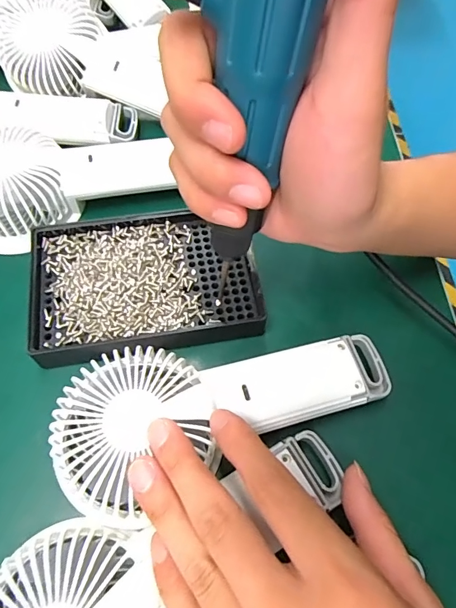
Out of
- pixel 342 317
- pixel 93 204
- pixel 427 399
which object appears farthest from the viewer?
pixel 93 204

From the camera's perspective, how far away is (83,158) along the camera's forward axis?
281 millimetres

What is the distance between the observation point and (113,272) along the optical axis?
24.9 cm

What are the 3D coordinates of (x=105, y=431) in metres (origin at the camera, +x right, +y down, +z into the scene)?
(-0.057, 0.060, 0.193)

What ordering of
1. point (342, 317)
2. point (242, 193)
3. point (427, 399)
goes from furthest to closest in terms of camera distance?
point (342, 317) > point (427, 399) > point (242, 193)

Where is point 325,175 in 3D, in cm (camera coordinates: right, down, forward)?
(3.7, -4.8, 15.4)

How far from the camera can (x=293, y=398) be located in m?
0.218

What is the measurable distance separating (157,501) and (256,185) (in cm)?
13.3

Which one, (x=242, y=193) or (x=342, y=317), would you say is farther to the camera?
(x=342, y=317)

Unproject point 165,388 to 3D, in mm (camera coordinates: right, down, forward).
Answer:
(-31, 42, 205)

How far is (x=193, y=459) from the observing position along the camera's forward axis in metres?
0.172

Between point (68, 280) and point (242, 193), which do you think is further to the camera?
point (68, 280)

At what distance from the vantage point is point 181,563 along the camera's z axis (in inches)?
6.34

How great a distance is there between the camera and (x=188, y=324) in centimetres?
24.6

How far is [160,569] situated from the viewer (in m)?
0.168

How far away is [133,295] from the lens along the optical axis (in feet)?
0.805

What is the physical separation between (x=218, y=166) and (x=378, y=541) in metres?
0.170

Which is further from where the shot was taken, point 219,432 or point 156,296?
point 156,296

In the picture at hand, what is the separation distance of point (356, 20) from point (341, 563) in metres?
0.172

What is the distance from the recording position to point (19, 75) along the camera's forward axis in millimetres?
312

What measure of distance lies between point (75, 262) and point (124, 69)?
164 millimetres

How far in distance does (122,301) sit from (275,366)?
0.097 metres

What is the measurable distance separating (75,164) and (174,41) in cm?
15.9
